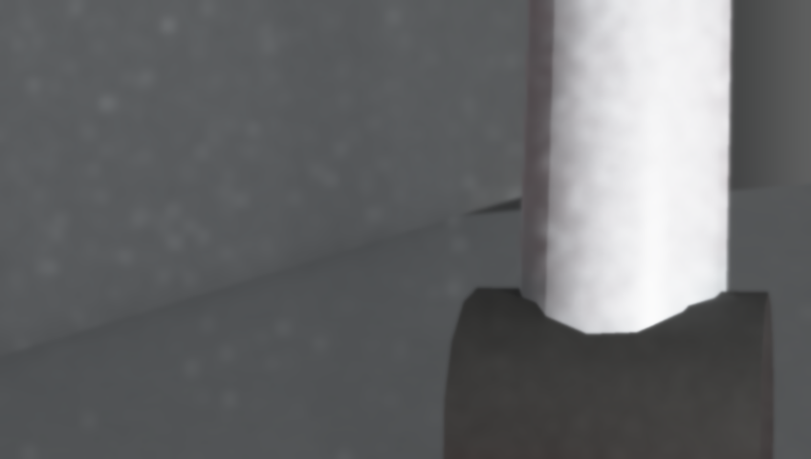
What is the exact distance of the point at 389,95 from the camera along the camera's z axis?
472.3cm

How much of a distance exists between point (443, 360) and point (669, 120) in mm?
3007

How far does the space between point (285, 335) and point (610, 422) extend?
10.849 ft

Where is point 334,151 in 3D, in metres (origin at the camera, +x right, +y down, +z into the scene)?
(-0.205, -0.225, 4.542)

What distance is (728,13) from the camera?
47.1 centimetres

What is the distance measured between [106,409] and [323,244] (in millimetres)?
1423

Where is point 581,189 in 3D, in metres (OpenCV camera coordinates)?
(0.050, -0.011, 0.447)

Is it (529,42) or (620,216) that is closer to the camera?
(620,216)

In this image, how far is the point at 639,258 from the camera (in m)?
0.44

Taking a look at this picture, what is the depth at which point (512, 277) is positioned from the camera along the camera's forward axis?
13.684 ft

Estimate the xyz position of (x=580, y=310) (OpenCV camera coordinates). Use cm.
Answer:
(4.9, 2.3, 44.2)

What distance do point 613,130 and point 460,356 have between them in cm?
7.7

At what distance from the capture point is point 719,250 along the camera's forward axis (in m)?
0.46

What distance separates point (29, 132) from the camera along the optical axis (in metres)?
3.67

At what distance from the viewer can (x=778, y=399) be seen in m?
3.05

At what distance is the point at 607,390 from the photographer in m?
0.43

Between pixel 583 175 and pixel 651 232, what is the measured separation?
0.03 m

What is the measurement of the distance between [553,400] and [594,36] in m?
0.10

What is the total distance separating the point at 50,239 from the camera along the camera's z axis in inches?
147.38
